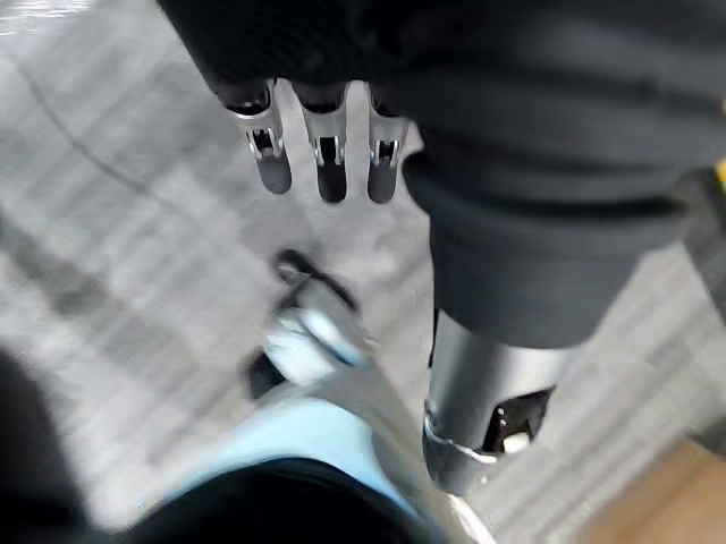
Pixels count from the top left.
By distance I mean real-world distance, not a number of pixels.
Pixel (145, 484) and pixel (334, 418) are 0.584 meters apart.
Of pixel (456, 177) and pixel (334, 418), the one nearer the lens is pixel (456, 177).
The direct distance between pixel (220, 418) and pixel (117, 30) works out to 0.608 meters.
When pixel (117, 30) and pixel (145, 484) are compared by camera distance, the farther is pixel (145, 484).
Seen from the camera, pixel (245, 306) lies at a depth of 0.565 meters.
